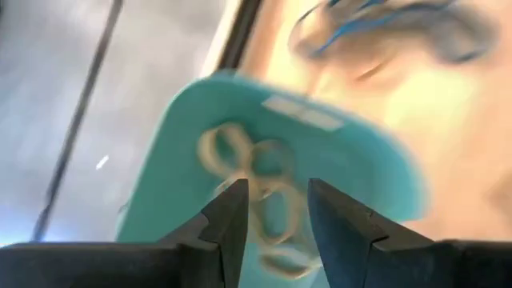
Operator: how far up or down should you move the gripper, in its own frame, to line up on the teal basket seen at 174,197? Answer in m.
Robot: 0.076 down
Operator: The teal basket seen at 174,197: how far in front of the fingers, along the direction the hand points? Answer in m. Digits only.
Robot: 0.120
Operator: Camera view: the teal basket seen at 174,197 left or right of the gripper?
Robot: left
